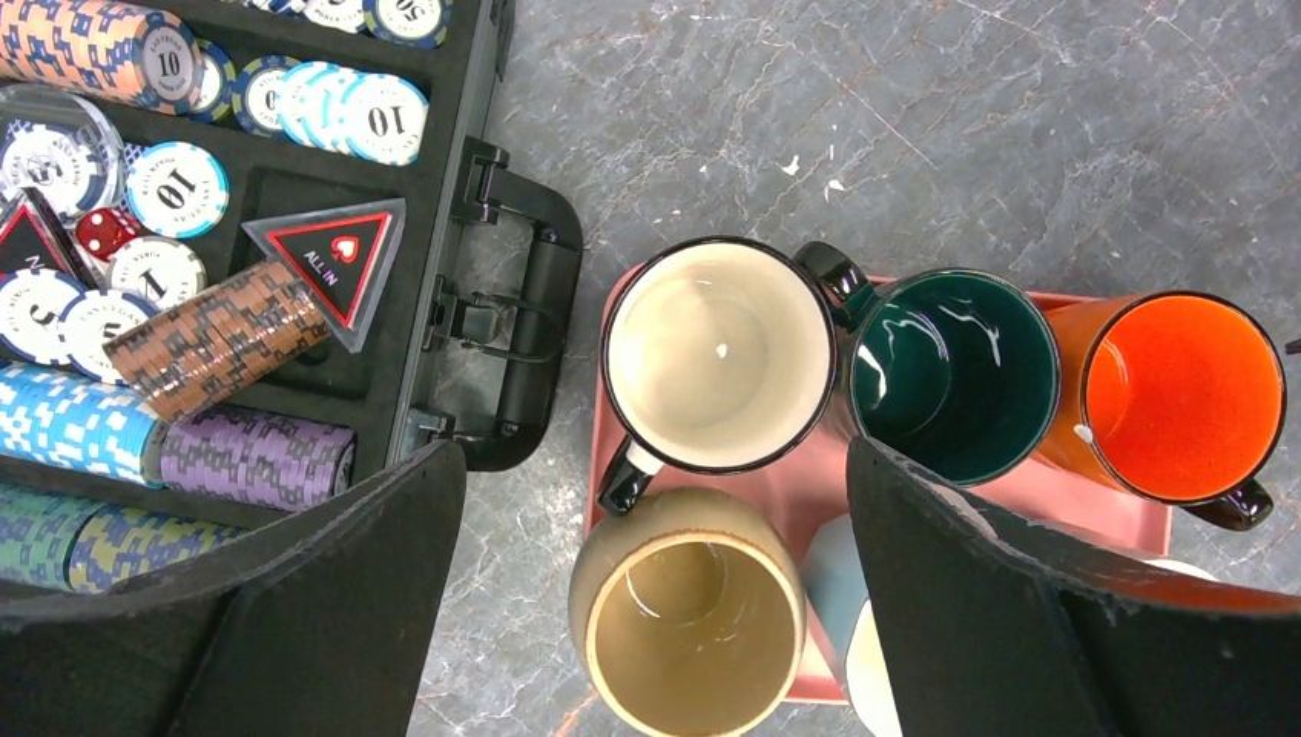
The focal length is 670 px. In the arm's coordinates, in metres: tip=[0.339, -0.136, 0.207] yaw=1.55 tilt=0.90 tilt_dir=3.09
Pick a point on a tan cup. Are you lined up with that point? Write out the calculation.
Tan cup: at (685, 584)
Going straight down, the gripper lands at: (646, 425)
Gap right in the image ≈ 0.019 m
Gap up in the image ≈ -0.085 m
Image right, in the arm's axes = (cos(yaw), sin(yaw)) = (cos(1.55), sin(1.55)) = (0.021, 1.000)
Image up, in the arm's axes = (-sin(yaw), cos(yaw)) = (-1.000, 0.021)
Move = gap right × image right + gap up × image up = 0.019 × (0.021, 1.000) + (-0.085) × (-1.000, 0.021) = (0.085, 0.017) m
Goal = tip + move = (0.339, -0.136) + (0.085, 0.017) = (0.424, -0.119) m
Length of the move = √(0.085² + 0.017²) = 0.087 m
Lined up (within 0.02 m)? 0.087 ≥ 0.02, so no
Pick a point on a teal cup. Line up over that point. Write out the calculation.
Teal cup: at (955, 364)
Going straight down, the gripper lands at: (646, 425)
Gap right in the image ≈ 0.156 m
Gap up in the image ≈ 0.023 m
Image right, in the arm's axes = (cos(yaw), sin(yaw)) = (cos(1.55), sin(1.55)) = (0.021, 1.000)
Image up, in the arm's axes = (-sin(yaw), cos(yaw)) = (-1.000, 0.021)
Move = gap right × image right + gap up × image up = 0.156 × (0.021, 1.000) + 0.023 × (-1.000, 0.021) = (-0.020, 0.156) m
Goal = tip + move = (0.339, -0.136) + (-0.020, 0.156) = (0.319, 0.020) m
Length of the move = √((-0.020)² + 0.156²) = 0.157 m
Lined up before the move (within 0.02 m)? 0.157 ≥ 0.02, so no
